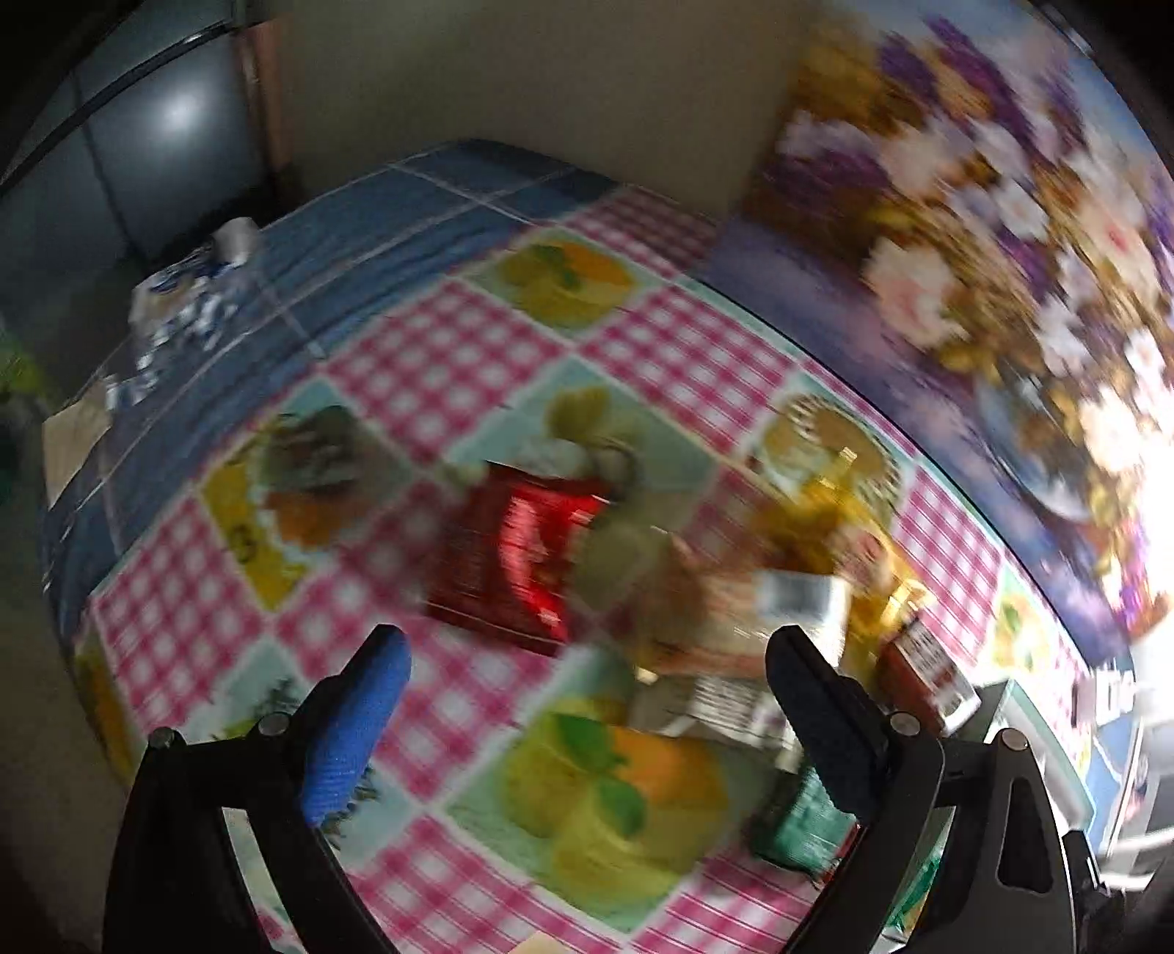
Operator: Is the red packet at (507, 558)'s width bigger than 3 centimeters?
Robot: yes
Operator: what depth is the red packet at (507, 558) at
Robot: approx. 18.1 centimeters
